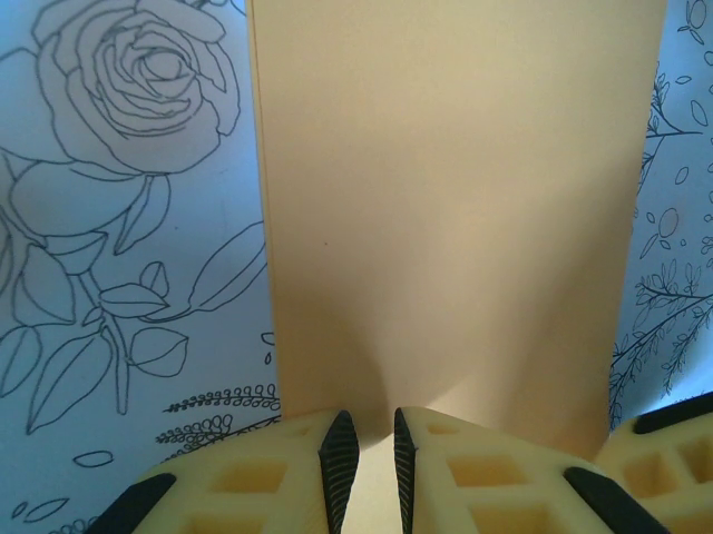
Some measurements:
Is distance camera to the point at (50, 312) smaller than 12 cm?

Yep.

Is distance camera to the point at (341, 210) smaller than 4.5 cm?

Nope.

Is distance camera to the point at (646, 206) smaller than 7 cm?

Nope.

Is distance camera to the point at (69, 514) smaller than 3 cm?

Nope.

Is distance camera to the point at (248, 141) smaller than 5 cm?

Nope.

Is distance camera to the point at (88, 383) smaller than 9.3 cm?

Yep.

